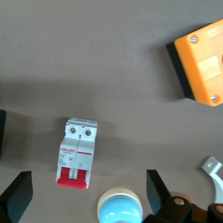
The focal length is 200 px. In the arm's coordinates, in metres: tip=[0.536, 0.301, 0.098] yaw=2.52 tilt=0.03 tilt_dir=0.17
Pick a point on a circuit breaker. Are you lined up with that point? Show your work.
Circuit breaker: pixel (75, 153)
Where the gripper would land: (92, 154)
Gap right in the picture: about -0.018 m
Gap up in the picture: about 0.002 m
Picture right, in the arm's axes = (cos(yaw), sin(yaw)) = (cos(2.52), sin(2.52)) = (-0.813, 0.582)
Picture up, in the arm's axes = (-sin(yaw), cos(yaw)) = (-0.582, -0.813)
Move = gap right * picture right + gap up * picture up = -0.018 * (-0.813, 0.582) + 0.002 * (-0.582, -0.813) = (0.013, -0.012) m
Target = tip + move = (0.536, 0.301) + (0.013, -0.012) = (0.549, 0.289) m
Length of the move = sqrt(0.013^2 + (-0.012)^2) = 0.018 m
Lined up (within 0.02 m)? 0.018 < 0.02, so yes
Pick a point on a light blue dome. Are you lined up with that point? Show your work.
Light blue dome: pixel (120, 206)
Where the gripper would land: (92, 154)
Gap right in the picture: about 0.033 m
Gap up in the picture: about -0.088 m
Picture right, in the arm's axes = (cos(yaw), sin(yaw)) = (cos(2.52), sin(2.52)) = (-0.813, 0.582)
Picture up, in the arm's axes = (-sin(yaw), cos(yaw)) = (-0.582, -0.813)
Move = gap right * picture right + gap up * picture up = 0.033 * (-0.813, 0.582) + (-0.088) * (-0.582, -0.813) = (0.024, 0.091) m
Target = tip + move = (0.536, 0.301) + (0.024, 0.091) = (0.560, 0.392) m
Length of the move = sqrt(0.024^2 + 0.091^2) = 0.094 m
Lined up (within 0.02 m)? 0.094 >= 0.02, so no
